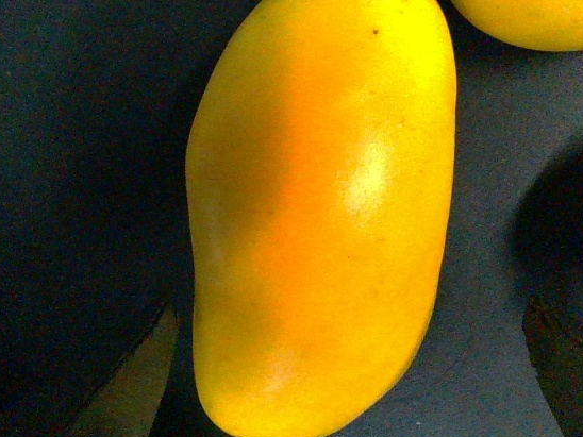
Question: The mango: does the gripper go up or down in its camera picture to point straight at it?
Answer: Up.

